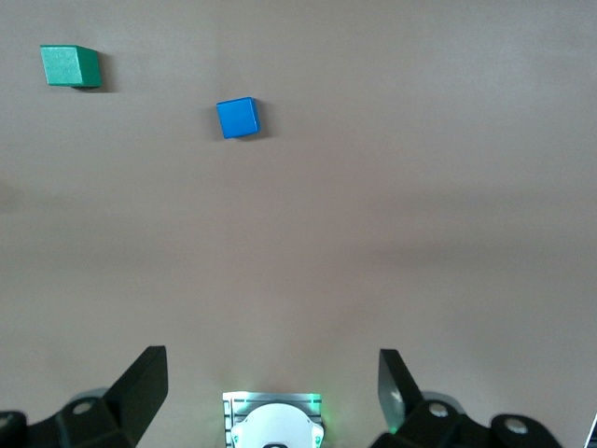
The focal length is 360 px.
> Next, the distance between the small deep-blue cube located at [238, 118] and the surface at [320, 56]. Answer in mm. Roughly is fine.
152 millimetres.
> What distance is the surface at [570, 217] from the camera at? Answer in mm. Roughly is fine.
603 millimetres.
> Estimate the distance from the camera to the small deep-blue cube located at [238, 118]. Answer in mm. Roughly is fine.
504 millimetres.
